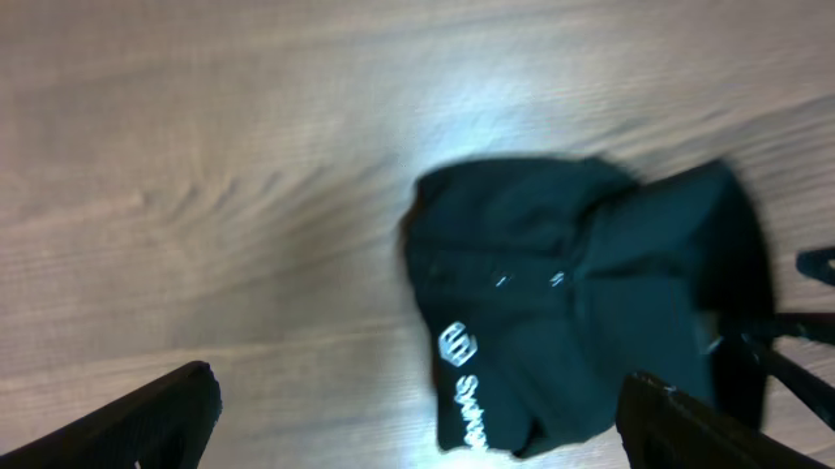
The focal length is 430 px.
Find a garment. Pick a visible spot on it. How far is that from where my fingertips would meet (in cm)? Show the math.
Where the fingertips would meet: at (415, 385), depth ≈ 9.5 cm
Garment: at (576, 265), depth ≈ 25.0 cm
Ahead = object depth − fingertip depth = 25.0 − 9.5 = 15.5 cm
Right of the fingertips ≈ 9.3 cm
Down from the fingertips ≈ -1.6 cm
Total distance = √(ahead² + right² + down²) = √(15.5² + 9.3² + (-1.6)²) = 18.1 cm
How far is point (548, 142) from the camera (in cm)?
31.7
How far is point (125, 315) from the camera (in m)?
0.314
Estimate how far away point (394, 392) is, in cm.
32.8
